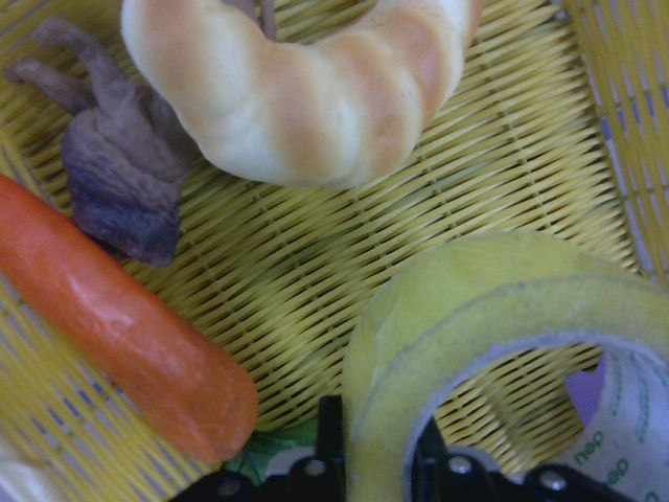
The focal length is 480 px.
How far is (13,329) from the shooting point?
15.8cm

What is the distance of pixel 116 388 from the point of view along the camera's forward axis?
0.186 meters

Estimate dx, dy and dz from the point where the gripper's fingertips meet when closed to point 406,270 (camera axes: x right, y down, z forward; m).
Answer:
(0.008, -0.054, -0.021)

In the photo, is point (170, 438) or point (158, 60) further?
point (170, 438)

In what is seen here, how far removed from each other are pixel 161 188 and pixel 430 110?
0.094 meters

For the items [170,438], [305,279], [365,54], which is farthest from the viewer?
[305,279]

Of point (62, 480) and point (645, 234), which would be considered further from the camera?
point (645, 234)

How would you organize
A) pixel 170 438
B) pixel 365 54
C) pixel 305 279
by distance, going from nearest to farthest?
pixel 365 54, pixel 170 438, pixel 305 279

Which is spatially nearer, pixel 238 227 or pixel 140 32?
pixel 140 32

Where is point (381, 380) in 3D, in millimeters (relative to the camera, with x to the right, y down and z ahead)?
(9, 31, 111)

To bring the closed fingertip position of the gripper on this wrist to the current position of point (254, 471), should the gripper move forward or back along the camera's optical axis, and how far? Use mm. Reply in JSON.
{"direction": "forward", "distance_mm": 43}

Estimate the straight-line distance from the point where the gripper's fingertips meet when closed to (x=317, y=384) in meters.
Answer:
0.070

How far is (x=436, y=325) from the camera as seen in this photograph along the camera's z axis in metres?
0.107

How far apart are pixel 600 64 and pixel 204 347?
199 millimetres

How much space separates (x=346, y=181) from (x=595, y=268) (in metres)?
0.082

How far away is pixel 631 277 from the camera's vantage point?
10.9 centimetres

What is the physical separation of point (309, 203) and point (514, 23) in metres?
0.112

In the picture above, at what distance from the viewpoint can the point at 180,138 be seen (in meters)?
0.157

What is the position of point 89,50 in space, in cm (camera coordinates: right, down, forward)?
(-7.6, -6.0, 14.6)

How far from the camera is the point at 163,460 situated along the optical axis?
0.192 metres

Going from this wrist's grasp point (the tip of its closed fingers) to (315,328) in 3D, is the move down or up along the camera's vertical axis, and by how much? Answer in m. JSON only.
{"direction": "up", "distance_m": 0.023}

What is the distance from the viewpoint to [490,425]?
0.252 meters

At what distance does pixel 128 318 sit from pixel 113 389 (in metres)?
0.038

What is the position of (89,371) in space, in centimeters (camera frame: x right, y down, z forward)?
(-9.3, 4.6, 17.8)

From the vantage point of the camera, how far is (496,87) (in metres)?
0.203

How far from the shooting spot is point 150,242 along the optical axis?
16.5 cm

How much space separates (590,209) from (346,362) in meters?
0.152
